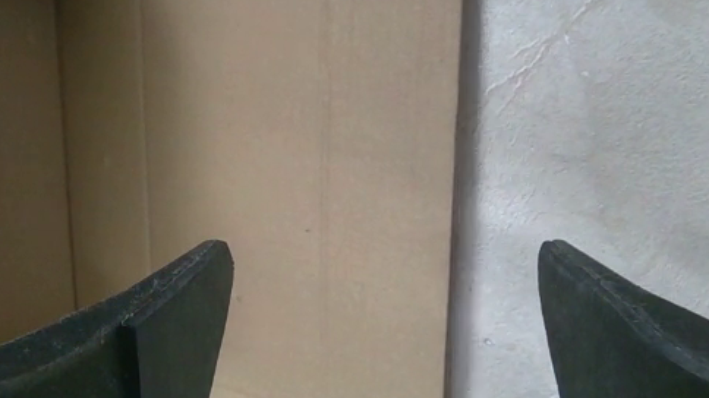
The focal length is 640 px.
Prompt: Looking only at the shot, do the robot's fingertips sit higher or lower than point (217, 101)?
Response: Lower.

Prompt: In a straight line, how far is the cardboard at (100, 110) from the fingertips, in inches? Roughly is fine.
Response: 7 in.

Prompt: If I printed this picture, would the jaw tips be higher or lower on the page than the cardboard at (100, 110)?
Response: Lower.

